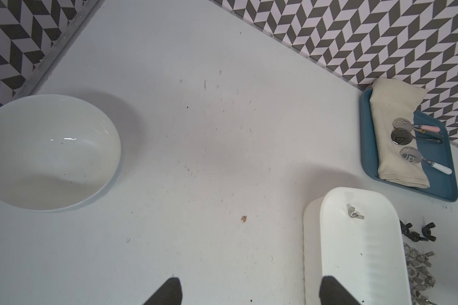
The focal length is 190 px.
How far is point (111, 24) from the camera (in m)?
0.33
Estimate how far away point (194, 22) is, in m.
0.39
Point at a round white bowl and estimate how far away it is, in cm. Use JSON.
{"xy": [44, 154], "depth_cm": 24.5}
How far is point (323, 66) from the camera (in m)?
0.48
